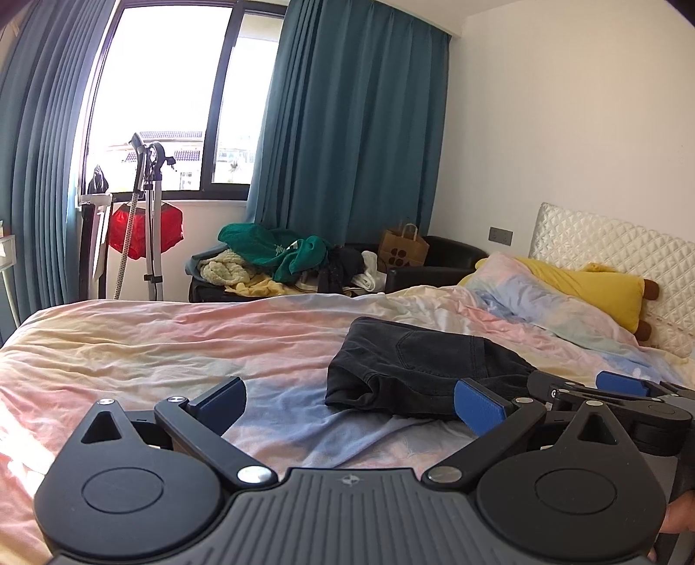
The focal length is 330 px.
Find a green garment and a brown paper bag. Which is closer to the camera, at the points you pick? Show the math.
Green garment: at (278, 252), depth ≈ 168.9 cm
Brown paper bag: at (402, 248), depth ≈ 199.1 cm
Depths: 168.9 < 199.1
Answer: green garment
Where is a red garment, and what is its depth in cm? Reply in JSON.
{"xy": [172, 216], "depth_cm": 131.5}
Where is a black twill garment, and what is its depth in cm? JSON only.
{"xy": [392, 367], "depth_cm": 52.1}
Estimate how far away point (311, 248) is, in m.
1.563
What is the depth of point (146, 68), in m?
1.328
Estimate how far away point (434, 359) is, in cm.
57.8
